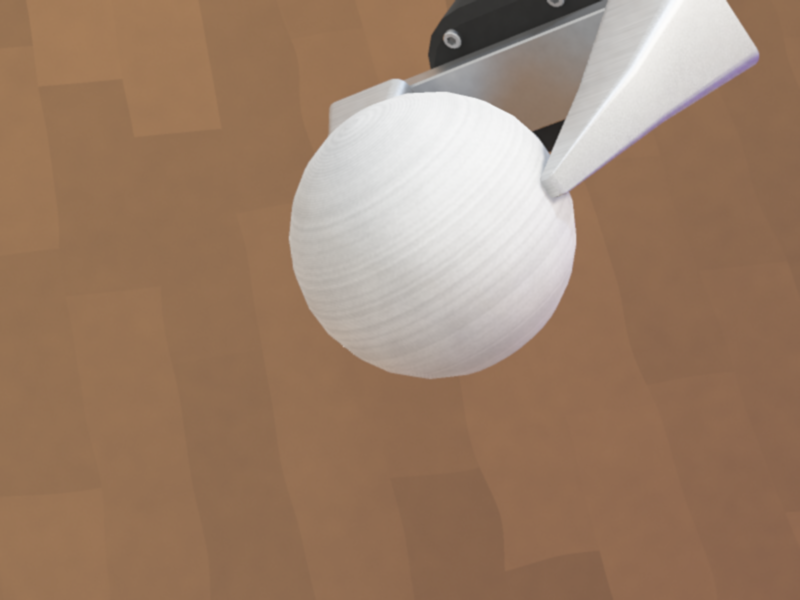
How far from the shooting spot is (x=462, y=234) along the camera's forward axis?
1.915 feet

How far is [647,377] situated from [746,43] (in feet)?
3.531

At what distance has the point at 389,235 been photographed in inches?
23.02

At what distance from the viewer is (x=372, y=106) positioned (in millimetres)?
610

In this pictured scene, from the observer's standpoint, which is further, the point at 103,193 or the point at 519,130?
the point at 103,193

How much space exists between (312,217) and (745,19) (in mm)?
1358

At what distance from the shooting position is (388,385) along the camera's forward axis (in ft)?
5.495

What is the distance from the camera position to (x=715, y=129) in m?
1.840

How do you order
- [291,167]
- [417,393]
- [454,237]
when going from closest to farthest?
1. [454,237]
2. [417,393]
3. [291,167]

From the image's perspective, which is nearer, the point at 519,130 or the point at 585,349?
the point at 519,130

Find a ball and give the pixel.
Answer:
[431, 235]

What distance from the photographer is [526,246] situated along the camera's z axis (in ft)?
1.936

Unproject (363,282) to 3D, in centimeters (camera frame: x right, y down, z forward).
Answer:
(-0.8, -0.4, 58.9)

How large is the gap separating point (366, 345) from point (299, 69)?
1.270 m

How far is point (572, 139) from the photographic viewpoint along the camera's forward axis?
0.599 m

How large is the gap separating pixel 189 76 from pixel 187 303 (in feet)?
0.688

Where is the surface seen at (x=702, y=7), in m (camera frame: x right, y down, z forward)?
(0.070, -0.068, 0.615)

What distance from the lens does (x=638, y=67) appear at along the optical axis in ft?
1.985
